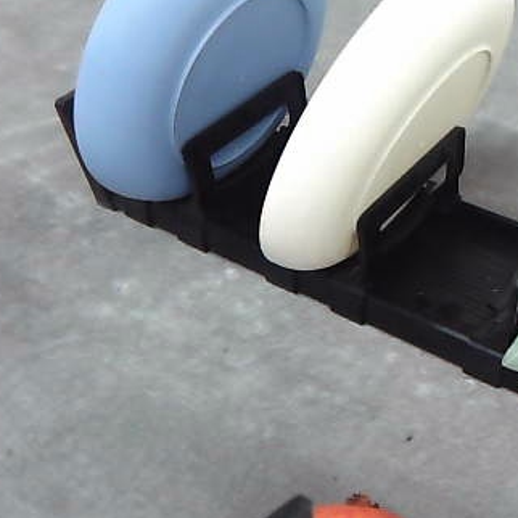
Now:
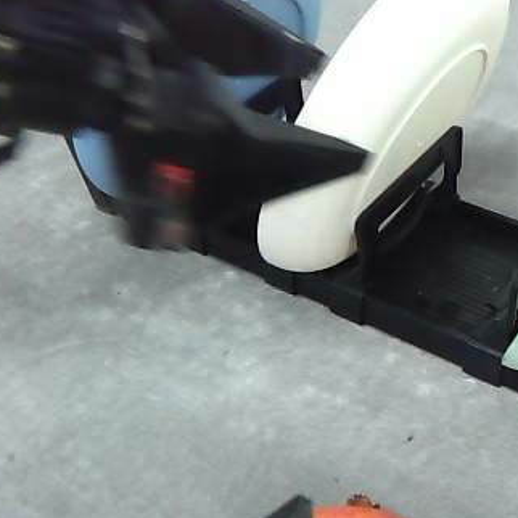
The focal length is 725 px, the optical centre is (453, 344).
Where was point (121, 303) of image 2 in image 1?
[121, 299]
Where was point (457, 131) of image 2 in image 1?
[460, 131]
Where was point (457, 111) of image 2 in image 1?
[460, 112]
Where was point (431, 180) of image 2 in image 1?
[433, 181]
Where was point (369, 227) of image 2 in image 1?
[370, 227]
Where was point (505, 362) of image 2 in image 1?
[506, 363]
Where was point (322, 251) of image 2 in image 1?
[323, 250]
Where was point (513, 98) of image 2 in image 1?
[516, 100]
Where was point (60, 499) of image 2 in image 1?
[58, 495]
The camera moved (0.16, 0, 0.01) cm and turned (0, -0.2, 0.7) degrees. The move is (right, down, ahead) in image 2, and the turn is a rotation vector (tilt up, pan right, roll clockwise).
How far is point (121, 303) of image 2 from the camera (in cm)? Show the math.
Same point in image 1: (121, 299)
Lens distortion: small
Corrected for the turn = (121, 299) rotated by (0, 0.2, -0.7) degrees = (124, 303)
Shift in x = 124 - 121 = 3 px, too small to triangulate
Estimated depth ≈ 44.1 cm
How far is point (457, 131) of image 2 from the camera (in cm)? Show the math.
Same point in image 1: (460, 131)
Lens distortion: small
Corrected for the turn = (460, 131) rotated by (0, 0.2, -0.7) degrees = (460, 131)
Shift in x = 460 - 457 = 3 px, too small to triangulate
Estimated depth ≈ 43.0 cm
